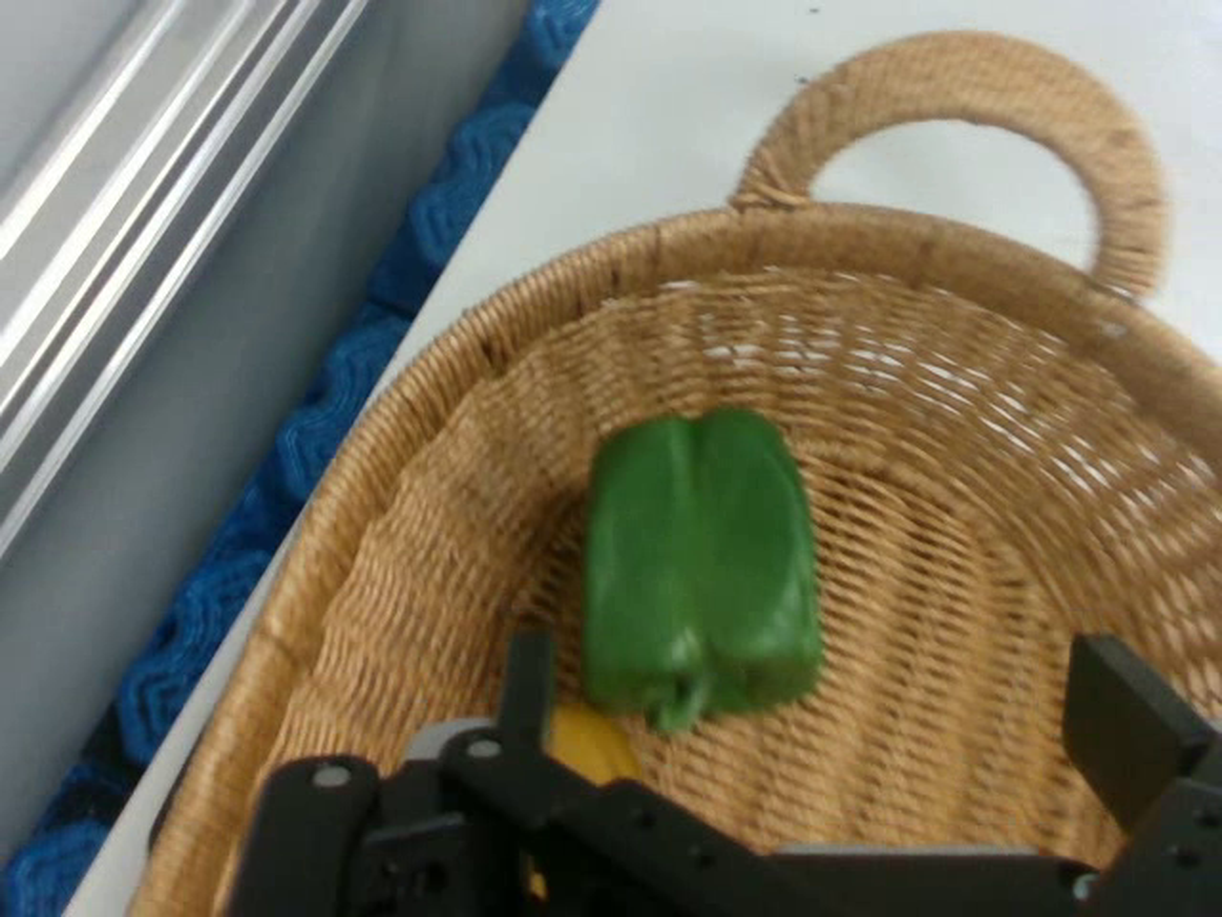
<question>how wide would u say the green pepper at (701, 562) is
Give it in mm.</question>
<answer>Around 59 millimetres across.</answer>
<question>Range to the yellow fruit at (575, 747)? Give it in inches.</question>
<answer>About 11.4 inches.</answer>
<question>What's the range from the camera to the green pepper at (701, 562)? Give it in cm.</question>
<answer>It's about 29.0 centimetres away.</answer>
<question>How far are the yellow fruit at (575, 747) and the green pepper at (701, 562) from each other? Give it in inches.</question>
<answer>~2.2 inches</answer>
